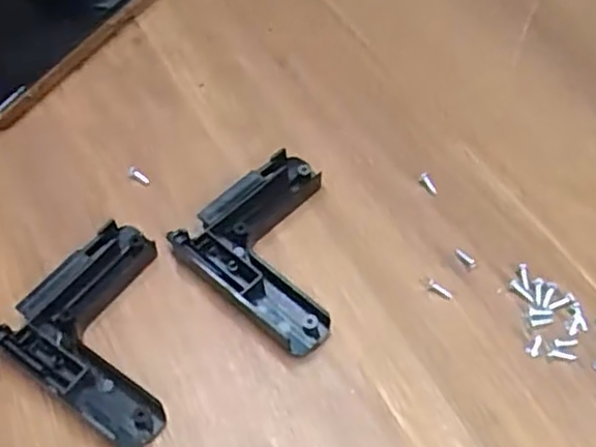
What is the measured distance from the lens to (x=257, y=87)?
14.65 inches

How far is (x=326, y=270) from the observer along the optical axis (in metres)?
0.301

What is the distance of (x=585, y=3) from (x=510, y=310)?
0.212 meters

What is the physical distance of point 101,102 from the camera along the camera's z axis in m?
0.365

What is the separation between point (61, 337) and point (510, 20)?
0.292 metres

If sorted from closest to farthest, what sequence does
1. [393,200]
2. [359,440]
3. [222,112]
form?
[359,440] → [393,200] → [222,112]

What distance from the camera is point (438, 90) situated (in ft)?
1.223

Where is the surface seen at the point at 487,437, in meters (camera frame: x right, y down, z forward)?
(0.068, 0.077, 0.257)

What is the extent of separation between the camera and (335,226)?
31.4 centimetres

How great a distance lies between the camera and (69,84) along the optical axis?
1.224 ft

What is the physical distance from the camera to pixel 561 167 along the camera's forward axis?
1.095ft

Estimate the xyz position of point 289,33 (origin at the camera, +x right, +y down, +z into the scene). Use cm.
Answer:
(-0.5, -10.5, 39.6)

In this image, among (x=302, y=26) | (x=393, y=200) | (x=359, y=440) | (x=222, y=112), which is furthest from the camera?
(x=302, y=26)

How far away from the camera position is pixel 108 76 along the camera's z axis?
1.238 ft

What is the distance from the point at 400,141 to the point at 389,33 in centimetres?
9.0

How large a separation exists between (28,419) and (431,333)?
0.157m

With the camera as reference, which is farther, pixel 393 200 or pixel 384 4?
pixel 384 4

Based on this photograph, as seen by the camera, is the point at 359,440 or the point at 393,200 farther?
the point at 393,200

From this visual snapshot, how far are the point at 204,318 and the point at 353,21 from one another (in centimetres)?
20.8

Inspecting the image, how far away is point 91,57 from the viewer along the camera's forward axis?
1.260 feet

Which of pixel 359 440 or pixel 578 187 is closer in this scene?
pixel 359 440

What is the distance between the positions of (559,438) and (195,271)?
0.155m

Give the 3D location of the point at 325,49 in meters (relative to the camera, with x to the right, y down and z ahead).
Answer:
(0.015, -0.095, 0.393)
